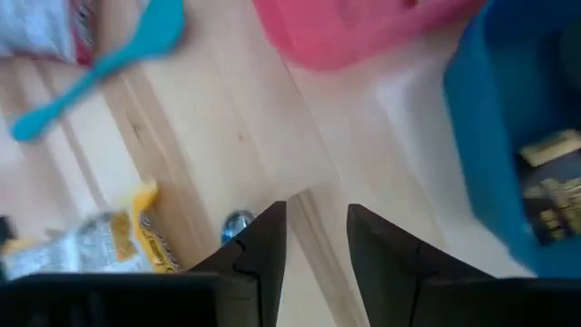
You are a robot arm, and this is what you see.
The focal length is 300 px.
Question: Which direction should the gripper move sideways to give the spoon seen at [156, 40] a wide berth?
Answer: Right.

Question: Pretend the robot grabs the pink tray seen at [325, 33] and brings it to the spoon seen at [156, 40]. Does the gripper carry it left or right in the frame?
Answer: Left.

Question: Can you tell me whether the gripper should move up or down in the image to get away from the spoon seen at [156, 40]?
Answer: Down.

